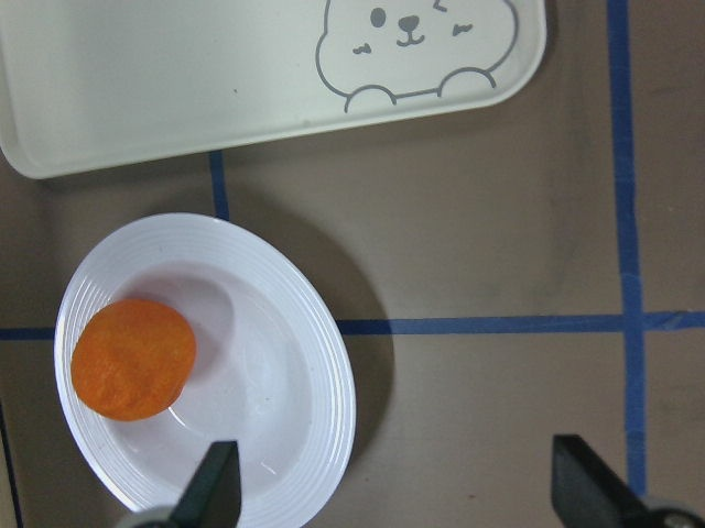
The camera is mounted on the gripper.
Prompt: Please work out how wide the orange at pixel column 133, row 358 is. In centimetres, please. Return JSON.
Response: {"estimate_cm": 6.7}

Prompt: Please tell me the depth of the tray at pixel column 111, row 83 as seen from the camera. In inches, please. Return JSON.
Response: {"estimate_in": 13.8}

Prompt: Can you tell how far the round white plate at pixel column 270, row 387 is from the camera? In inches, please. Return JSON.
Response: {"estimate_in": 13.6}

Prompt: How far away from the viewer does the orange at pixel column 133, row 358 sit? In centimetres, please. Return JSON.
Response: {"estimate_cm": 30.4}

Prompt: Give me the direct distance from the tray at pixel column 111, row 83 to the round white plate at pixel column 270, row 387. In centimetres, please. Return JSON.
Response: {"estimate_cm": 23.5}

